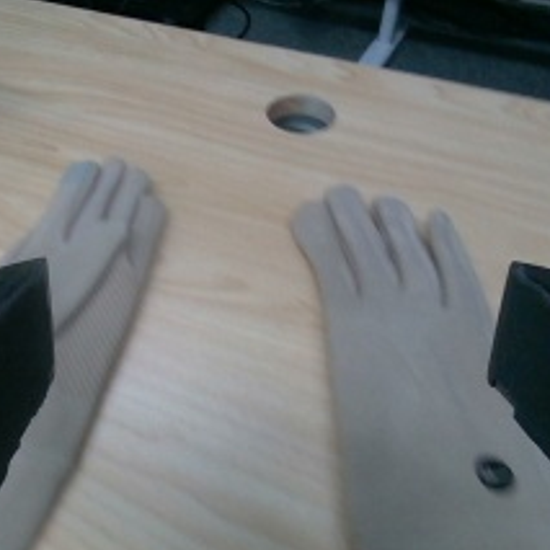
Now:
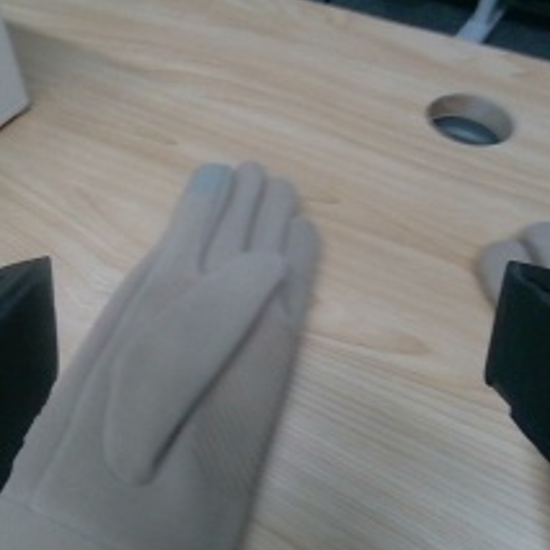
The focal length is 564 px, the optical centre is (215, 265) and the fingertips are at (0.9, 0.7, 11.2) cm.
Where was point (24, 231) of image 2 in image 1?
out of view
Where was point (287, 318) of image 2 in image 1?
[133, 270]
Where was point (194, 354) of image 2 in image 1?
[56, 300]
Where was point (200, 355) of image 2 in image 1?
[60, 300]
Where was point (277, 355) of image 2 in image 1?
[124, 296]
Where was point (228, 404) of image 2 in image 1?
[82, 333]
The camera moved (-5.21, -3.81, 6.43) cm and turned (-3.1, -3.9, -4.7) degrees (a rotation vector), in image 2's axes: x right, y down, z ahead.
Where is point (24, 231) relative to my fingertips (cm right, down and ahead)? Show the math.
Same point in image 1: out of view, so can't triangulate
Estimated depth ≈ 28.2 cm
Right of the camera = (x − centre x) × depth ÷ focal length = (24 − 215) × 28.2 ÷ 564 = -9.5 cm
Down from the camera = (y − centre y) × depth ÷ focal length = (231 − 265) × 28.2 ÷ 564 = -1.7 cm
From the fingertips = (right, down, depth) − fingertips = (-9.5, -1.7, 28.2) − (0.9, 0.7, 11.2) = (-10.4, -2.4, 17.0) cm
Between the fingers? no
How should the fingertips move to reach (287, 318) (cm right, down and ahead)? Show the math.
Same point in image 1: (133, 270)
Lens distortion: small
Corrected for the turn = (133, 270) rotated by (3.1, 3.9, 4.7) degrees = (173, 234)
Parallax in x = 173 − 287 = -114 px
Pixels from centre = 173 − 215 = -42 px
Depth = (focal length × move right − pixels from centre × move ahead) ÷ parallax = (564 × (-5.21) − (-42) × 6.43) ÷ (-114) = (-2938.44 − (-270.06)) ÷ (-114) = -2668.38 ÷ (-114) = 23.4 cm
Right of the camera = (x − centre x) × depth ÷ focal length = (287 − 215) × 23.4 ÷ 564 = 3.0 cm
Down from the camera = (y − centre y) × depth ÷ focal length = (318 − 265) × 23.4 ÷ 564 = 2.2 cm
From the fingertips = (right, down, depth) − fingertips = (3.0, 2.2, 23.4) − (0.9, 0.7, 11.2) = (2.1, 1.5, 12.2) cm
Between the fingers? no
